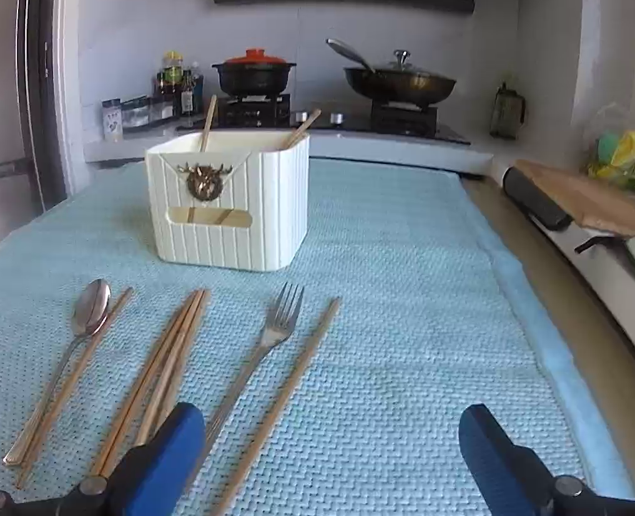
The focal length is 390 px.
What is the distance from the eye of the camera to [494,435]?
8.4 centimetres

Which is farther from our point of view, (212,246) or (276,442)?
(212,246)

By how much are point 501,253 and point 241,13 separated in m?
1.263

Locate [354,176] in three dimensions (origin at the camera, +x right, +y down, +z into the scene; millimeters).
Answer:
(70, -160, 733)

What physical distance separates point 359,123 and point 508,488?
1028mm

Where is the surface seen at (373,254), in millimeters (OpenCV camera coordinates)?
(62, -4, 431)

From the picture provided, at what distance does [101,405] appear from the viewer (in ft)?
0.726

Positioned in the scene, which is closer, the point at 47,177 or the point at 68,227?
the point at 68,227

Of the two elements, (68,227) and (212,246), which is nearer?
(212,246)

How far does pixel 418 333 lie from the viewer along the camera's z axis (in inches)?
12.23

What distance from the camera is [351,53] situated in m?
0.782

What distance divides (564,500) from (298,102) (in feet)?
4.640

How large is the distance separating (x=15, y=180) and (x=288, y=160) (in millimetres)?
1027

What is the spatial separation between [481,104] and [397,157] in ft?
2.213

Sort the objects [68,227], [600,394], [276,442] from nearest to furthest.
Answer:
[276,442], [600,394], [68,227]

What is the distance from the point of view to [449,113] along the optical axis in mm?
1252

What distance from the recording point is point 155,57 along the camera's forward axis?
3.744ft

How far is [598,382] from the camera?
0.249m

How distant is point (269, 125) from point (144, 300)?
0.715 metres

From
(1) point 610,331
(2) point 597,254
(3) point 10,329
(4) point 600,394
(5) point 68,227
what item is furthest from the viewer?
(5) point 68,227

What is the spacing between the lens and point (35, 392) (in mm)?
225

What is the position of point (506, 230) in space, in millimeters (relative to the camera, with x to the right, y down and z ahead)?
(285, -47, 534)

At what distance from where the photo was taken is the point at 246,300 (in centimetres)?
34.3
